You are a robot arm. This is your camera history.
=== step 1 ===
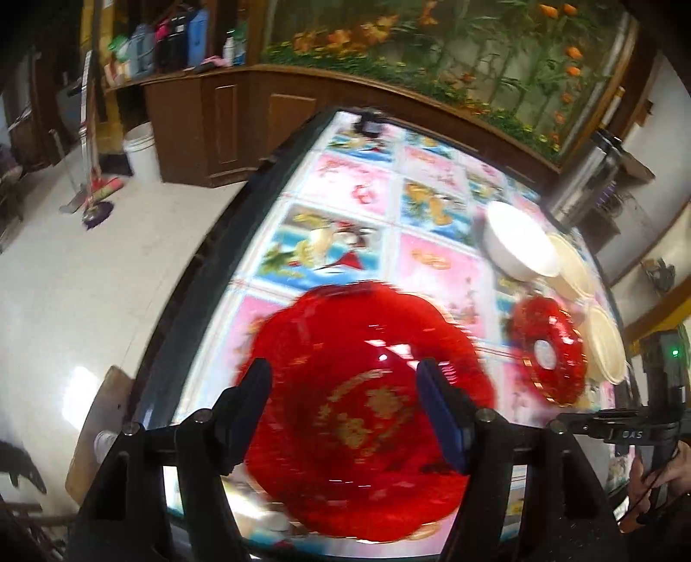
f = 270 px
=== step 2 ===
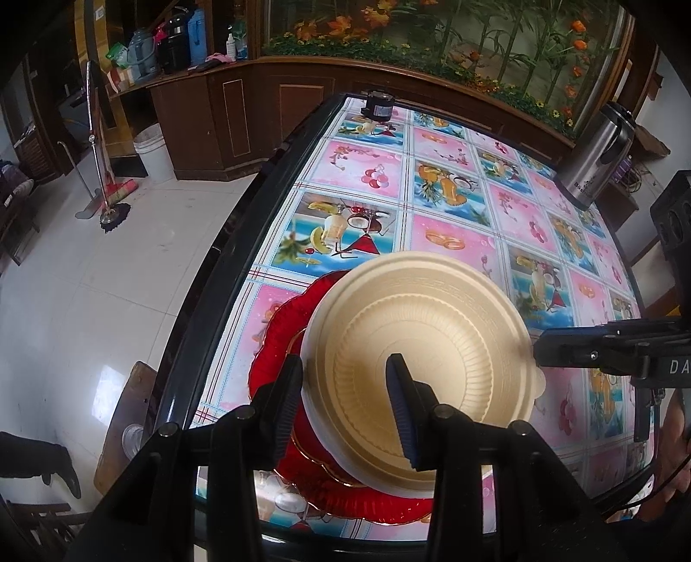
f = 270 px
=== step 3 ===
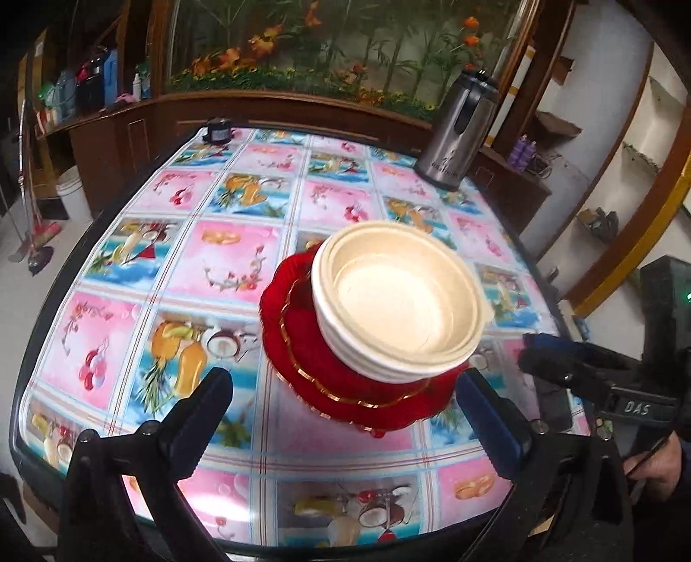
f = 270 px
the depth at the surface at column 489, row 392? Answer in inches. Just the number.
3.3

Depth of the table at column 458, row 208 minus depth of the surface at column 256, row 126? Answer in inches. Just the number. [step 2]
-34.1

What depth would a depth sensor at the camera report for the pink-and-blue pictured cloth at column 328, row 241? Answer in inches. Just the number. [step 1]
11.9

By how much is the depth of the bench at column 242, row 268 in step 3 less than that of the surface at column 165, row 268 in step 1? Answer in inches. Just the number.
29.2

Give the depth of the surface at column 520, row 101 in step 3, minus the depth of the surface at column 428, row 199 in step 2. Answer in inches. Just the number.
25.7

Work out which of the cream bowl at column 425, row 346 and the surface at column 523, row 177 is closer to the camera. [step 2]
cream bowl at column 425, row 346

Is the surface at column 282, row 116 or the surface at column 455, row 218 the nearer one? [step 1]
surface at column 455, row 218

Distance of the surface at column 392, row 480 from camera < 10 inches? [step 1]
yep

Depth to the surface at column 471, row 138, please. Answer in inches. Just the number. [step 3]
18.5

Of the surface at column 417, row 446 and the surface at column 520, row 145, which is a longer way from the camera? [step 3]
surface at column 520, row 145

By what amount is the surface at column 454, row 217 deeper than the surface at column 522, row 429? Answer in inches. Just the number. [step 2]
10.8

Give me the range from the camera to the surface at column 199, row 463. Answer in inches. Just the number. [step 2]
2.5

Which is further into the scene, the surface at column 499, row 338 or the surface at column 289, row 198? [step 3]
surface at column 289, row 198

